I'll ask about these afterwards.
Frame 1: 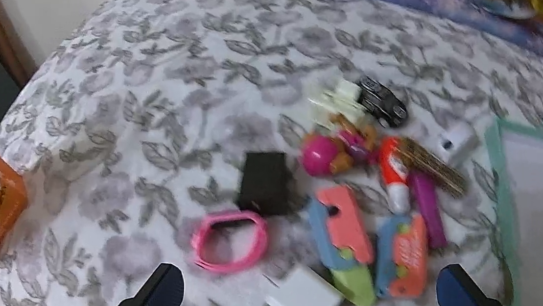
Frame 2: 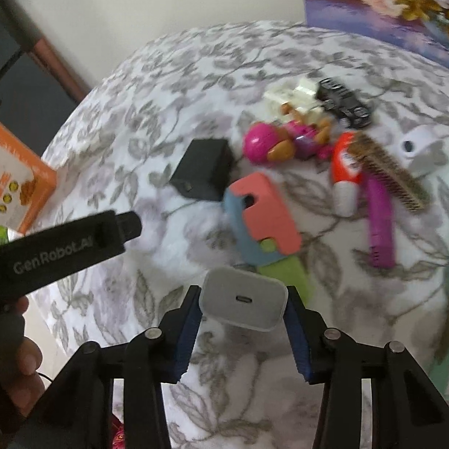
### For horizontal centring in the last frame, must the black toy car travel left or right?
left

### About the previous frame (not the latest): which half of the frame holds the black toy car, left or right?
right

